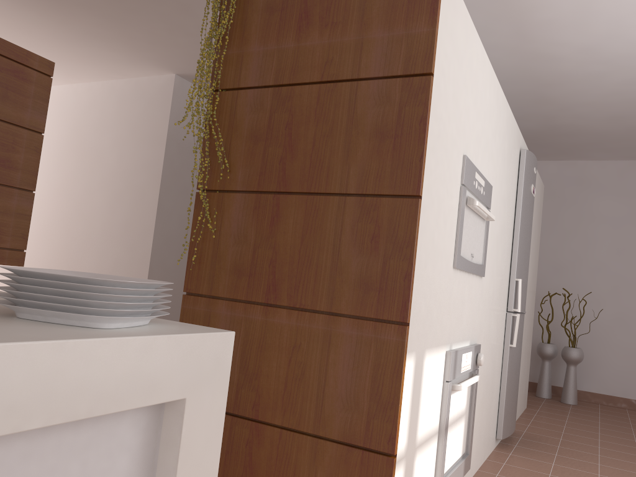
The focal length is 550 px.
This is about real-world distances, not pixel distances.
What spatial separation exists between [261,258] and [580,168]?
5003 mm

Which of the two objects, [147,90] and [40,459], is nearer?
[40,459]

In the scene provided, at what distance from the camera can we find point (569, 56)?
3499mm

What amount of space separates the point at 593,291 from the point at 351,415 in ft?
15.7

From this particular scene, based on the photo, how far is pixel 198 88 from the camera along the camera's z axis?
211cm

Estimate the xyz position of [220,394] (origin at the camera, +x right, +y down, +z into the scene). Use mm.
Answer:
(-164, 262, 924)

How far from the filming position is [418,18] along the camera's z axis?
5.93 feet

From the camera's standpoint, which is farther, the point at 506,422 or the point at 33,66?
the point at 506,422

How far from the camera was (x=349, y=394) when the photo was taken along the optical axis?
69.2 inches

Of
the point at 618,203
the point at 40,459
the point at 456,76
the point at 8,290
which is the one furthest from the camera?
the point at 618,203

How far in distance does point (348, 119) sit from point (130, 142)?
3389mm

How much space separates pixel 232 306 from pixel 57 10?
2806 mm

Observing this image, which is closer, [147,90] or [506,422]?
[506,422]

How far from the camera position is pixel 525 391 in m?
4.75

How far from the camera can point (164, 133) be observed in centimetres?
459

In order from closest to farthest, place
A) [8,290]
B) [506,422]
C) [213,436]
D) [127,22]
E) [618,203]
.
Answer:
[8,290], [213,436], [506,422], [127,22], [618,203]

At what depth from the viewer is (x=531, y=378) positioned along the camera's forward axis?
19.2 feet

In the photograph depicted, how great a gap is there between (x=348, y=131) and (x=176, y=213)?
10.4 ft

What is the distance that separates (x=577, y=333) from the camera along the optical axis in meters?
5.71

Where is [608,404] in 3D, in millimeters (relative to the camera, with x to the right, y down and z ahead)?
(2898, 1652, 5497)

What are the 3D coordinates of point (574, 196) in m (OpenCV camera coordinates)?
(2.74, -0.45, 5.88)

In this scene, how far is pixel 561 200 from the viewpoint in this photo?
5.93 meters

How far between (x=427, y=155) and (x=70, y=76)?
4.31 metres
